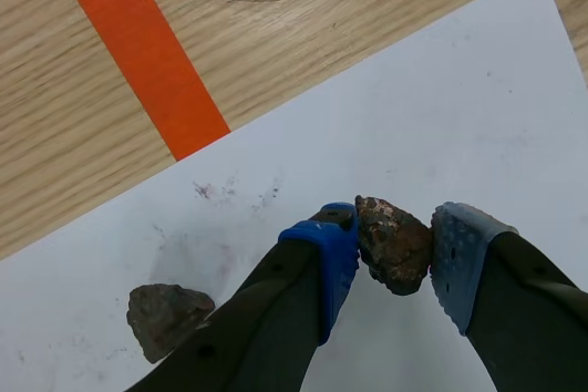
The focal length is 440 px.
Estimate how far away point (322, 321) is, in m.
0.123
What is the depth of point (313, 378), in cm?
16.0
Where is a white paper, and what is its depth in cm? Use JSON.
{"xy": [477, 117], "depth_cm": 15.3}
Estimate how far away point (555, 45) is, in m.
0.152
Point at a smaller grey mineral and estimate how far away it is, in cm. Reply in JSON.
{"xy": [166, 318], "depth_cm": 12.8}
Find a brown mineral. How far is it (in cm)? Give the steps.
Location: (393, 244)
Opposite edges: (394, 206), (394, 294)
Size in the image = 294 - 206 = 88 px
Real size ~ 2.8 cm
Distance from the camera = focal length * real size / size in the image = 440 * 2.8 / 88 = 14.0 cm
